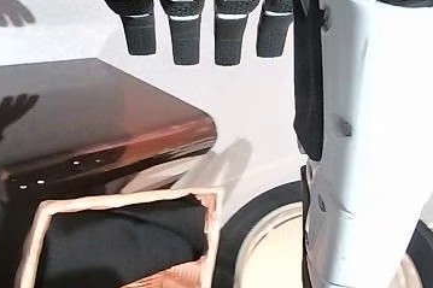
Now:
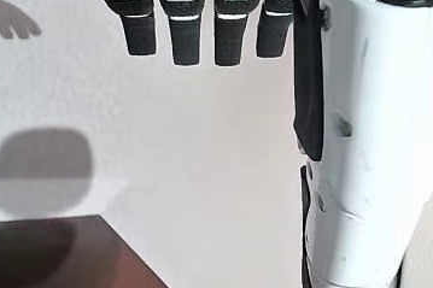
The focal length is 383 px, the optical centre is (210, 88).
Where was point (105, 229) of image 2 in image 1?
[100, 66]
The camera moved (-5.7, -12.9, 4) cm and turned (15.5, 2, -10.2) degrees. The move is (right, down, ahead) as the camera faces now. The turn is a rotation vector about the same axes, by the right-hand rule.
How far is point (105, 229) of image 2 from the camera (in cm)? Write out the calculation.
In image 1: (100, 66)
Lens distortion: small
Corrected for the turn = (100, 66) rotated by (-15.5, -2, 10.2) degrees = (80, 150)
Shift in y = 150 − 229 = -79 px
Pixels from centre = 150 − 88 = 62 px
Depth = (focal length × move down − pixels from centre × move ahead) ÷ shift = (383 × (-12.9) − 62 × 4) ÷ (-79) = (-4940.7 − 248) ÷ (-79) = -5188.7 ÷ (-79) = 65.7 cm
